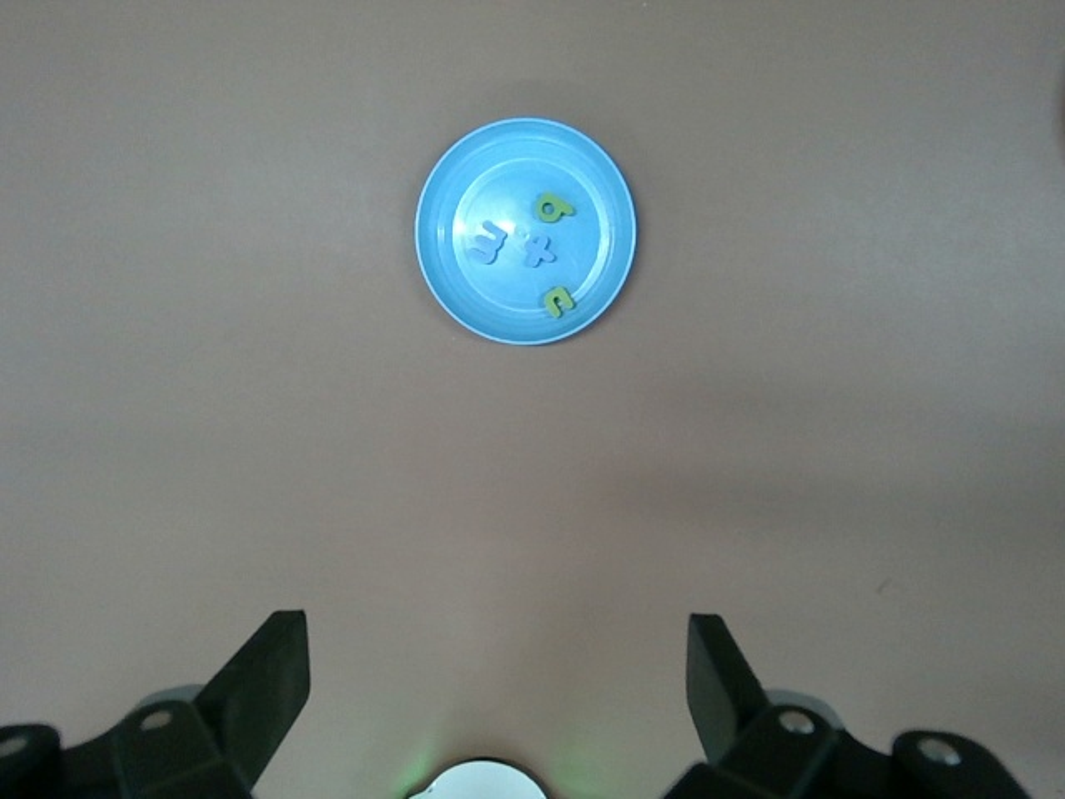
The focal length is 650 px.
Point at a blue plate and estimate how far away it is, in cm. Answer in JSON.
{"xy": [526, 215], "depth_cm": 59.4}
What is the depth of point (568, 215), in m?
0.592
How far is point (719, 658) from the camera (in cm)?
12.7
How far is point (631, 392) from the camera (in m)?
0.626
